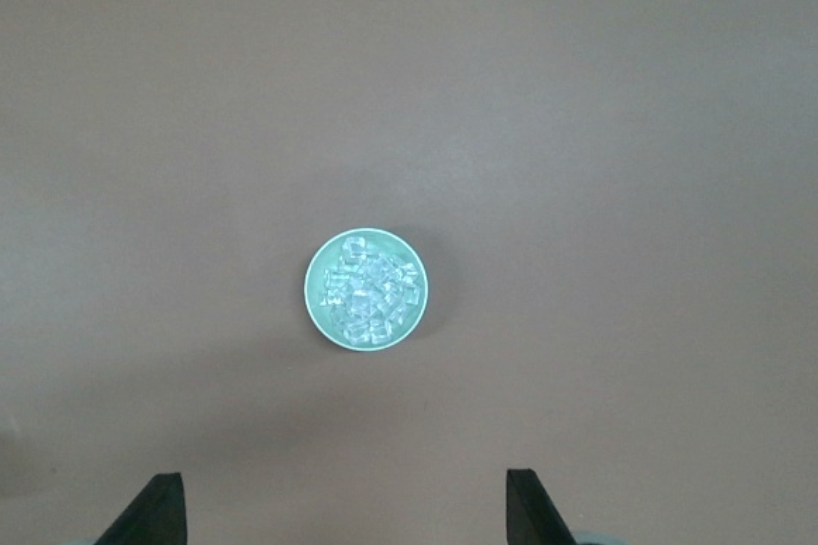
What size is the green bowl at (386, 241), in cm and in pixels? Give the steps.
Physical span: about 13.6 cm
Opposite edges: (322, 246), (410, 333)
Span in pixels = sqrt((410 - 322)^2 + (333 - 246)^2) = 124 px
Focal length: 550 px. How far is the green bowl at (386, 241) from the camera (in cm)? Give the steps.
Distance = focal length * physical span / span in pixels = 550 * 13.6 / 124 = 60.3 cm
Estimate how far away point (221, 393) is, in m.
0.654
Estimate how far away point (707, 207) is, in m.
0.636
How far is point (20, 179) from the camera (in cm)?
63.5
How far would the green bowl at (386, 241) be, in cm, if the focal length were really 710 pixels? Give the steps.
Distance = focal length * physical span / span in pixels = 710 * 13.6 / 124 = 77.9 cm
